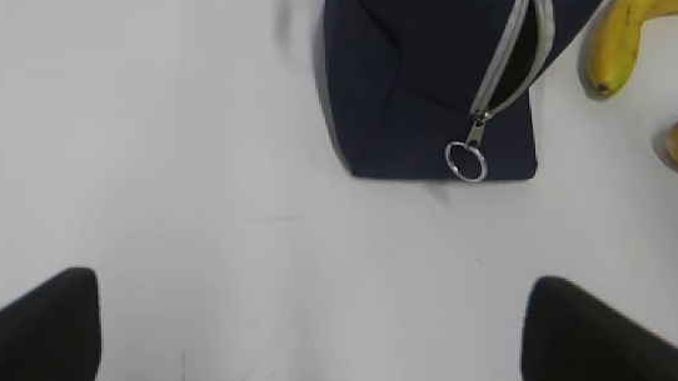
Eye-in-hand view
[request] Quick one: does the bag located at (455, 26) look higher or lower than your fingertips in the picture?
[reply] higher
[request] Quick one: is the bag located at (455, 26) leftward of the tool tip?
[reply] no
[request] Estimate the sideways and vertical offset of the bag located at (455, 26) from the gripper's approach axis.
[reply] right by 0.071m, up by 0.029m
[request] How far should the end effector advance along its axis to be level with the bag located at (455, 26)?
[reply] 0.208m
